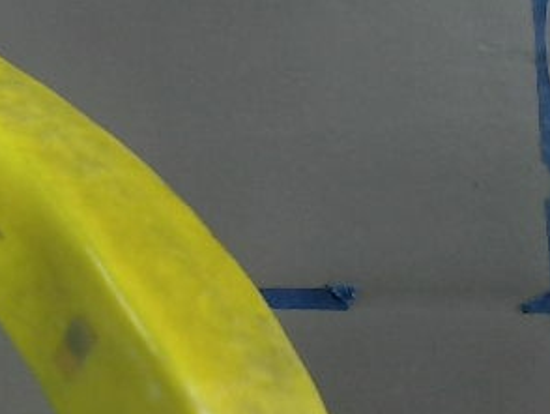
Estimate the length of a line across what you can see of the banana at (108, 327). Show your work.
Real size ≈ 3.5 cm
Edges: (33, 372), (230, 256)
Apparent size = sqrt((230 - 33)^2 + (372 - 256)^2) = 229 px
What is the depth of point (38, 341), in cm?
13.1
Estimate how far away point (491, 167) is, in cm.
39.1
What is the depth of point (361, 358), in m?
0.387
